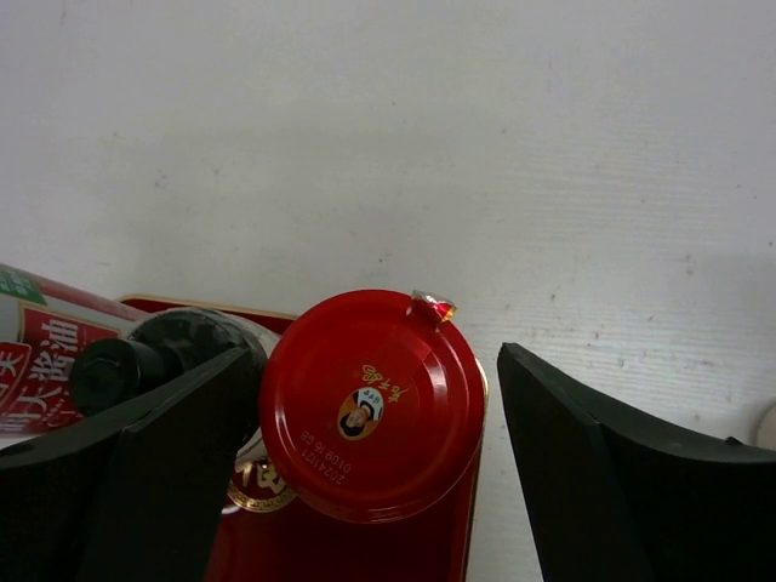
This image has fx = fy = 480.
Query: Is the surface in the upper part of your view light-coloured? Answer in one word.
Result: Yes
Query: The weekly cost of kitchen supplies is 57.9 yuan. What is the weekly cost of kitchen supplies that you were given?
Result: The weekly cost of kitchen supplies is 57.9 yuan.
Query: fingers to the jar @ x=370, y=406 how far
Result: 0.020 meters.
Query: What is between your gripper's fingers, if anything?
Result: A jar with a round red lid is between my gripper's fingers.
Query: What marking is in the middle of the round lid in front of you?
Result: There is a small oval portrait of a person with yellow characters beside it.
